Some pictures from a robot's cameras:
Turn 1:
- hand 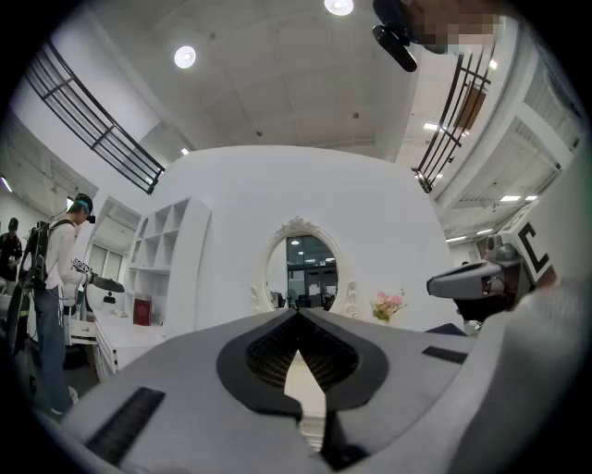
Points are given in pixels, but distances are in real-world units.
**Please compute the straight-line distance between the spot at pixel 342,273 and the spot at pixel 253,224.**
73.9 centimeters

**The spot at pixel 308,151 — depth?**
130.7 centimeters

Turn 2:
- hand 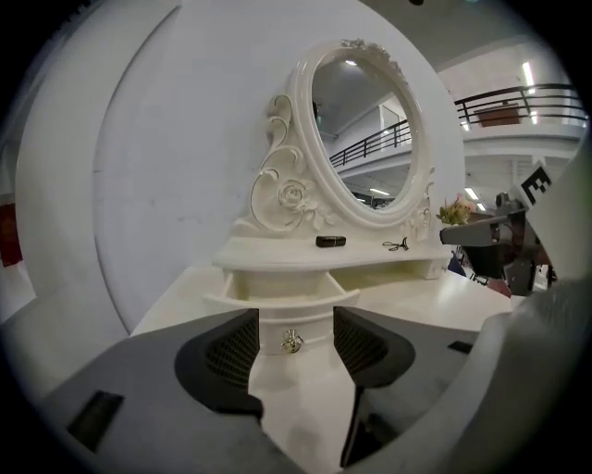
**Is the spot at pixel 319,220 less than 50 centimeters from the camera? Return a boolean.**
true

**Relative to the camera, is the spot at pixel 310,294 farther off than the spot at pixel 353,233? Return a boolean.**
false

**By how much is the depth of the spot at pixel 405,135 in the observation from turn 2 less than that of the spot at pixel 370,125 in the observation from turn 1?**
59.2 centimeters

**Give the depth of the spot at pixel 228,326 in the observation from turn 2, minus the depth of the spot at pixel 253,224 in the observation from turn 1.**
-100.2 centimeters

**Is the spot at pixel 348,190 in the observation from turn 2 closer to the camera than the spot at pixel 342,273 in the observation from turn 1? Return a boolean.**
true

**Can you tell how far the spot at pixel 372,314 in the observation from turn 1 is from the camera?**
63.9 centimeters

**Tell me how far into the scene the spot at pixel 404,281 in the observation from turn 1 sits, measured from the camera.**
67.1 centimeters

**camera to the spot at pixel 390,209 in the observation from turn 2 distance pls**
37.9 centimeters

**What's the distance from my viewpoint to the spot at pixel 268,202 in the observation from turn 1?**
112.1 centimeters

